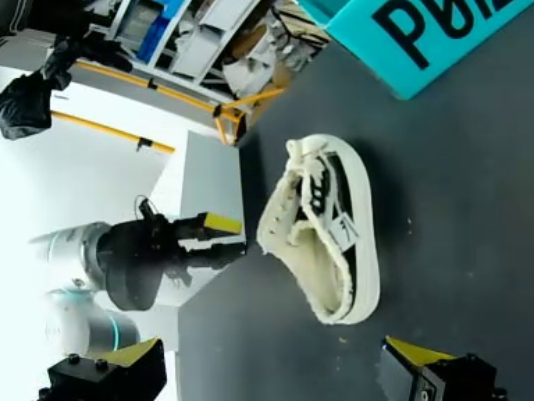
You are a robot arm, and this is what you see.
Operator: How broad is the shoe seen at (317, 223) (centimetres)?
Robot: 14.1 cm
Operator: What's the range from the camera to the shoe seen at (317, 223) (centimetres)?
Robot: 29.6 cm
